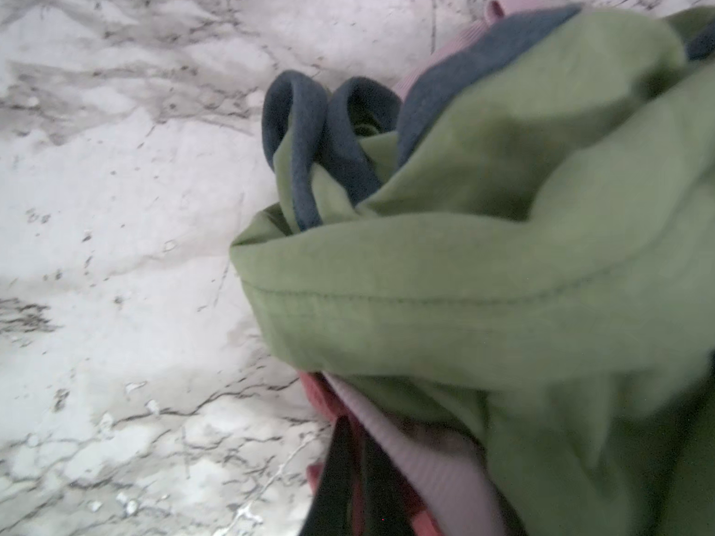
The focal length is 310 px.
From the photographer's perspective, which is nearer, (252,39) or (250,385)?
(250,385)

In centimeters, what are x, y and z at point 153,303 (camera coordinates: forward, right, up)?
(14.3, -9.3, -1.5)

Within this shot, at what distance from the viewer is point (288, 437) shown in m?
0.142

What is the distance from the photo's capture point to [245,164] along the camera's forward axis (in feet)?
0.517

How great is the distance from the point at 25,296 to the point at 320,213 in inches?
5.49

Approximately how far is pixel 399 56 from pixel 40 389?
231 millimetres

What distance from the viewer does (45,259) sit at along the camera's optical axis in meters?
0.140

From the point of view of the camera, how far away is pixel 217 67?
0.163 meters

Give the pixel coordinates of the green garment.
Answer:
(554,281)

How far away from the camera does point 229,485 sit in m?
0.137

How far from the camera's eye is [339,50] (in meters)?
0.174

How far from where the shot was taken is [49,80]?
151mm

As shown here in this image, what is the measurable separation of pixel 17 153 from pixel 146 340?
10.2 centimetres

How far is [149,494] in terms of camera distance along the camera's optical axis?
0.133 metres

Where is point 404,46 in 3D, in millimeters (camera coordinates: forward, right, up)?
(180, 28, 123)

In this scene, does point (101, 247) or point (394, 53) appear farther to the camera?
point (394, 53)

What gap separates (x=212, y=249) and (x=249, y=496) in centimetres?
10.4

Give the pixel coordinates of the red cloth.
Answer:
(314, 391)

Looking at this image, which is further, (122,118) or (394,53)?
(394,53)
